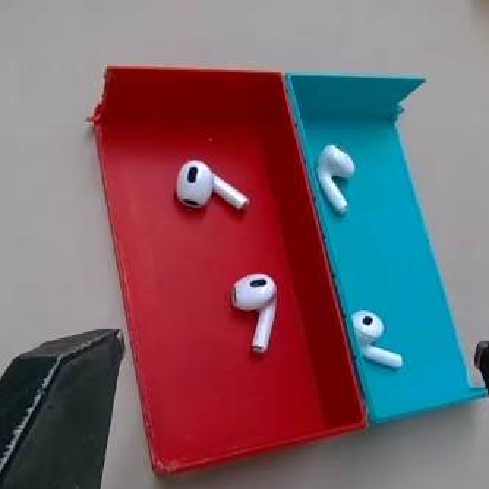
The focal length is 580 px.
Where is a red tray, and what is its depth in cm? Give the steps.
Location: (220, 401)
Endpoints: (120, 275), (319, 229)
Apparent span = √((319 - 120)² + (275 - 229)²) = 204 px
Actual span ≈ 7.9 cm
Distance from the camera = focal length × actual span / apparent span = 580 × 7.9 / 204 = 22.5 cm
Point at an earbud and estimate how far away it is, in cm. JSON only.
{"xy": [198, 182], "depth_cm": 23.1}
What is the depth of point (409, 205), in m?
0.277
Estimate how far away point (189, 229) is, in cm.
23.7
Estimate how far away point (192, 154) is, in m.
0.247
